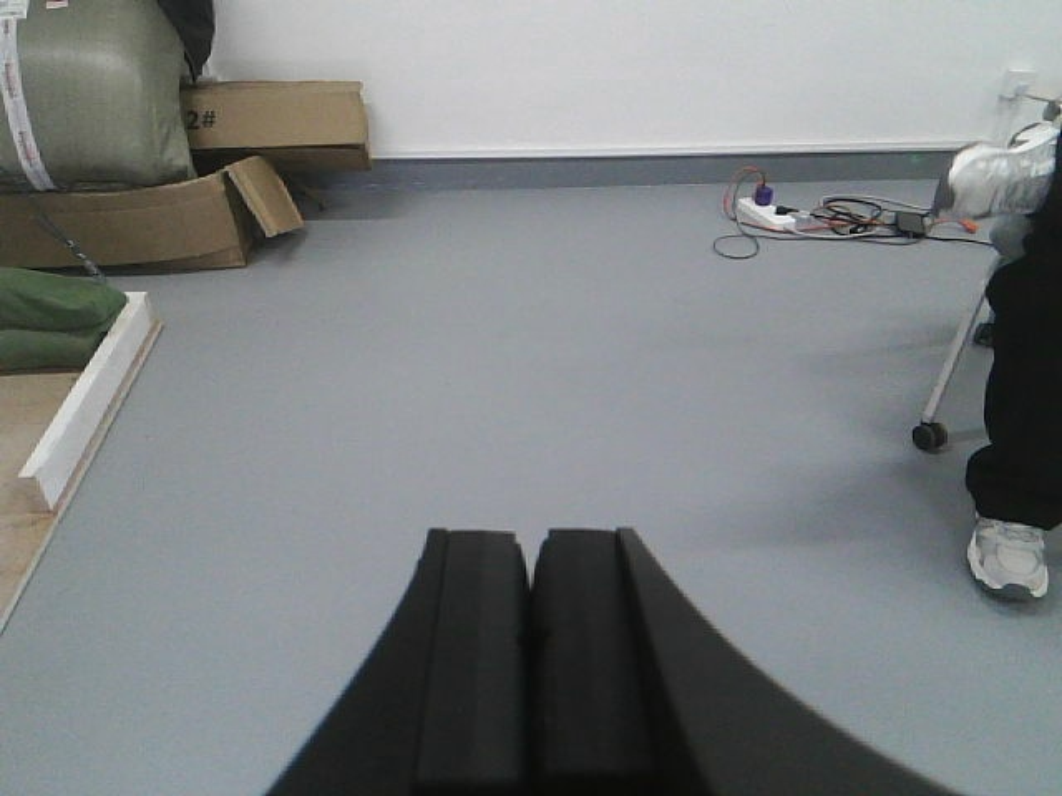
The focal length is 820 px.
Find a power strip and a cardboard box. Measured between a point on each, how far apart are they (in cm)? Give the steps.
Power strip: pixel (754, 214), depth ≈ 256.7 cm
Cardboard box: pixel (307, 125), depth ≈ 232.0 cm
Difference in the image plane ≈ 133.3 cm
Depth difference = 256.7 − 232.0 = 24.7 cm
Distance = √(difference in the image plane² + depth difference²) = √(133.3² + 24.7²) = 135.6 cm
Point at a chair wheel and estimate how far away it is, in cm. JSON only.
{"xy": [926, 435], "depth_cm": 161.0}
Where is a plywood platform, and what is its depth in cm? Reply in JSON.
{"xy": [68, 413], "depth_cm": 152.0}
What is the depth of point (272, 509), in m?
1.448
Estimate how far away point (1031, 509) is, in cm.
131.2
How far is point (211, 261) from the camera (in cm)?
222.2
